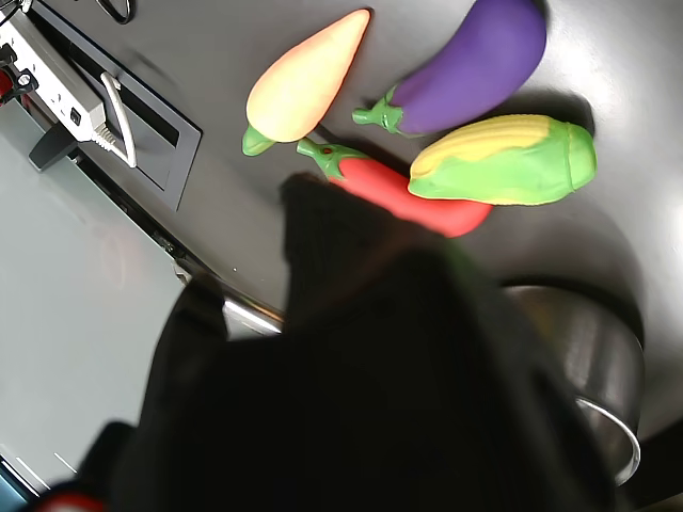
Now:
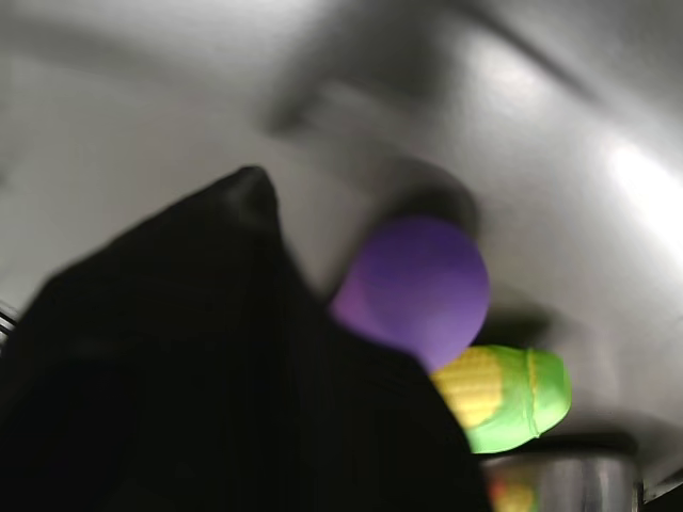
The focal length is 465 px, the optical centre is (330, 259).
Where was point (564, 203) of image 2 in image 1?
[594, 19]
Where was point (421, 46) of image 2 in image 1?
out of view
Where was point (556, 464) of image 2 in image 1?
[575, 302]
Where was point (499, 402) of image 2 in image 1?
[546, 135]
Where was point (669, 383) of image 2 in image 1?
[677, 249]
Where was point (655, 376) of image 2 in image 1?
[666, 228]
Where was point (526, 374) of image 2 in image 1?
[567, 130]
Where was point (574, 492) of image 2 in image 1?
[588, 329]
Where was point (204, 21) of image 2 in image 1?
out of view
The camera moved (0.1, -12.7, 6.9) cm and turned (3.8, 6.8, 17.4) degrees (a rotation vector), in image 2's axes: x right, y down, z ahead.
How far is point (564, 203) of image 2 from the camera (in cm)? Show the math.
Match in image 1: (594, 19)
Lens distortion: too large to triangulate
Estimated depth ~ 12.7 cm
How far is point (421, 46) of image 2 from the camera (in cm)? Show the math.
Match in image 1: out of view, so can't triangulate
Estimated depth ~ 10.3 cm
